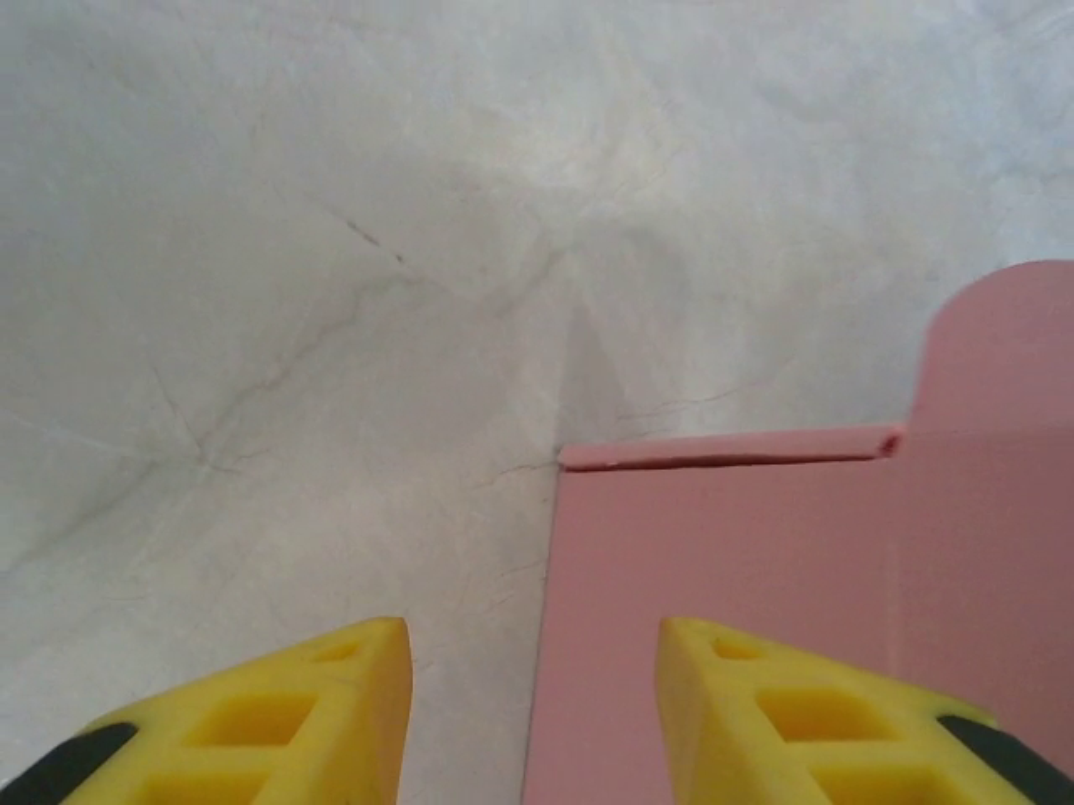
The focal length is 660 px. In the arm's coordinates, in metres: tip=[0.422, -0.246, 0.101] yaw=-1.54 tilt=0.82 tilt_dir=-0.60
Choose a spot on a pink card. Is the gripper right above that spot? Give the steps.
Pink card: pixel (806, 604)
Where the gripper would land: (354, 598)
Offset right in the image ≈ 0.053 m
Offset up in the image ≈ 0.003 m
Image right, in the arm's axes = (cos(yaw), sin(yaw)) = (cos(-1.54), sin(-1.54)) = (0.031, -1.000)
Image up, in the arm's axes = (-sin(yaw), cos(yaw)) = (1.000, 0.031)
Move = offset right × image right + offset up × image up = 0.053 × (0.031, -1.000) + 0.003 × (1.000, 0.031) = (0.005, -0.053) m
New position = tip + move = (0.422, -0.246) + (0.005, -0.053) = (0.427, -0.299) m
Length of the move = √(0.005² + (-0.053)²) = 0.053 m
Lined up (within 0.02 m)? 0.053 ≥ 0.02, so no
